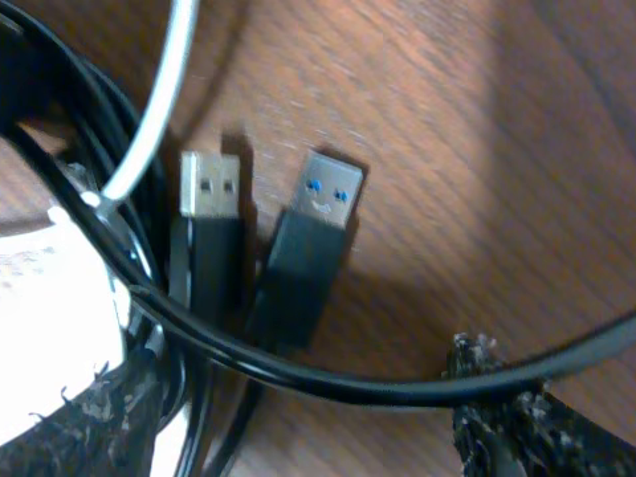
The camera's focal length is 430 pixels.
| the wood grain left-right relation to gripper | right |
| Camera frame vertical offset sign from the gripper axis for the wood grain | up |
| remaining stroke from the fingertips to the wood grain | 2.4 centimeters |
